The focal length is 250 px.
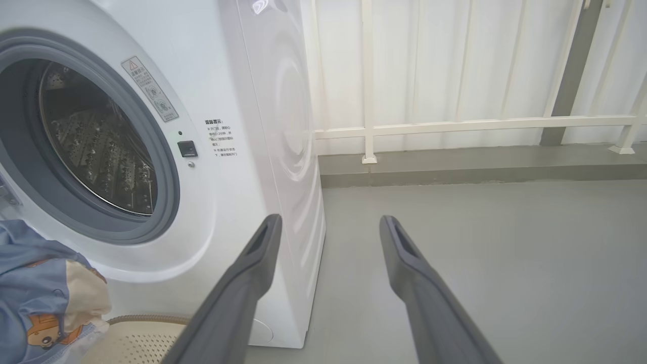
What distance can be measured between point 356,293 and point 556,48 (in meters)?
1.258

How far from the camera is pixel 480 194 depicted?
1.020 metres

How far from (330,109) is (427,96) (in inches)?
17.61

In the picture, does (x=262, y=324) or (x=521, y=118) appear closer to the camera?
(x=262, y=324)

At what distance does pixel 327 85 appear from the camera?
1.154 m

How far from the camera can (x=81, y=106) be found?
0.574 meters

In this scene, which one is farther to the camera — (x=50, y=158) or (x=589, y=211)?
(x=589, y=211)

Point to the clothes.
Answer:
[30,283]

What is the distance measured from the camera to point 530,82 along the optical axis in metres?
1.024

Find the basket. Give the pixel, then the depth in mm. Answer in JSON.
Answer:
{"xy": [137, 343], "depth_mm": 525}

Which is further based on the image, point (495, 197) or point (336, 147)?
point (336, 147)

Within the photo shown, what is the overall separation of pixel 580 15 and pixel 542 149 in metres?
0.563

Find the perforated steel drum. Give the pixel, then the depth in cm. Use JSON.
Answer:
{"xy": [96, 146], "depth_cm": 60.8}

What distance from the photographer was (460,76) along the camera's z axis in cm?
104.3

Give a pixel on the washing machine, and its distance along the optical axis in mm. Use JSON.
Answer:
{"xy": [242, 126], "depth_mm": 295}

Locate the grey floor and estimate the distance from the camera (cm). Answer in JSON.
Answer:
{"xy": [480, 242], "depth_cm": 78.0}

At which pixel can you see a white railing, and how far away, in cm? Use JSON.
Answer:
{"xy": [455, 124], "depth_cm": 112.2}

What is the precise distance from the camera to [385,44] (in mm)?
1037

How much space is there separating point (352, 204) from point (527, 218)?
2.079ft

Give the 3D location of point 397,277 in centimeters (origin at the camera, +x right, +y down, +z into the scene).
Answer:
(2.6, 2.7, 8.8)

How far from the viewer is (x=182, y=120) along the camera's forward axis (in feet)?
1.039

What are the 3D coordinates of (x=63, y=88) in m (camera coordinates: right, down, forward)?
(-0.539, -0.237, 0.491)

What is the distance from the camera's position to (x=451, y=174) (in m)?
1.110
